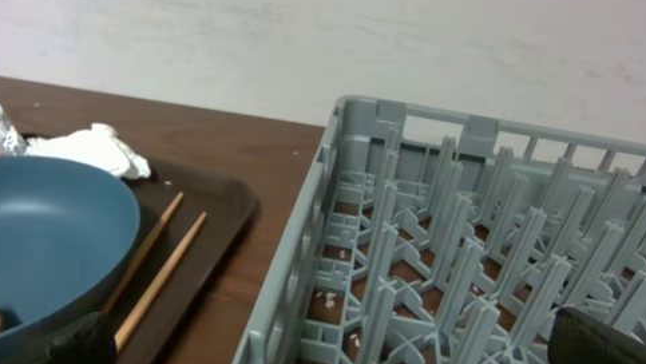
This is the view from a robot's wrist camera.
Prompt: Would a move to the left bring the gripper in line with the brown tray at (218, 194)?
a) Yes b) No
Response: a)

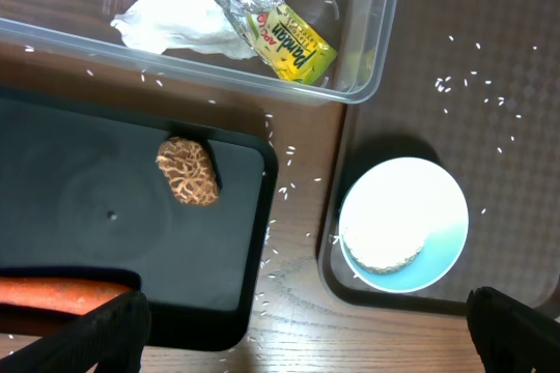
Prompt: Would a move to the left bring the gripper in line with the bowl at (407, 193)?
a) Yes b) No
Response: b)

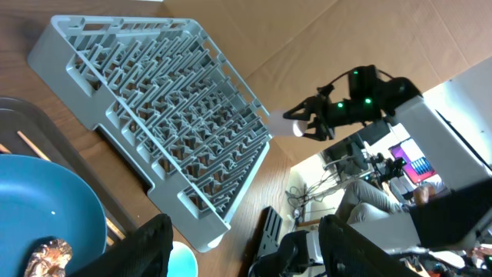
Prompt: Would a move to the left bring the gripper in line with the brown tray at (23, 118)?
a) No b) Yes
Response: b)

